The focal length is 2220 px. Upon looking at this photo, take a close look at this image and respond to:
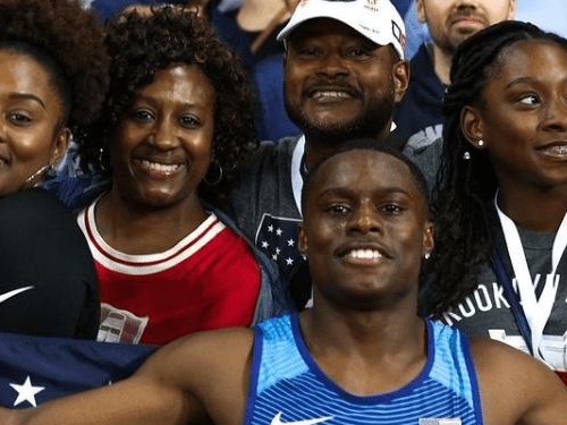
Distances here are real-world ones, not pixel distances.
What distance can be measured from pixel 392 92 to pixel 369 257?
1775mm

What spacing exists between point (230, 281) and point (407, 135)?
1307 millimetres

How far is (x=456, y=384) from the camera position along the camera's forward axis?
5.03 metres

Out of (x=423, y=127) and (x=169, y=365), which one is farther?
(x=423, y=127)

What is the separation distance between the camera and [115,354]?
17.5 feet

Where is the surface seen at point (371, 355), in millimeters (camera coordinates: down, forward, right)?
(335, 5197, 206)

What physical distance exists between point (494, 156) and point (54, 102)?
1220mm

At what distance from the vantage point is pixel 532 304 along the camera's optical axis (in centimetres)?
570

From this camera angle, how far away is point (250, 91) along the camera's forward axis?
6934 millimetres

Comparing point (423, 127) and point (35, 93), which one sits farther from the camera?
point (423, 127)

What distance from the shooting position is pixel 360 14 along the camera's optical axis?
6802 millimetres

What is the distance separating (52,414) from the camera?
498cm

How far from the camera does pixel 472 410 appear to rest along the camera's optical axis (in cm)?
498

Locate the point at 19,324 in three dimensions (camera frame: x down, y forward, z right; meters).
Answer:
(0.26, 5.19, -0.62)

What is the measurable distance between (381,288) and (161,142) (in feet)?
4.62

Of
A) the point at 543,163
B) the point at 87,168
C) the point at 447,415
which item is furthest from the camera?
the point at 87,168

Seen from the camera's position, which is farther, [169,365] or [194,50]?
[194,50]

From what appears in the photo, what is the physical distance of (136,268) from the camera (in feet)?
20.9

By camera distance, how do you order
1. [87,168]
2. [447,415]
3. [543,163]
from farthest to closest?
[87,168]
[543,163]
[447,415]

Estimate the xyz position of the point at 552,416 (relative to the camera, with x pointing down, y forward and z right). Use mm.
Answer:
(463, 5029, 611)

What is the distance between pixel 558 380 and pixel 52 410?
1176 millimetres

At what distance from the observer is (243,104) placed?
6870mm

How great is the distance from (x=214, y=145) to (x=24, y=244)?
1.75 meters
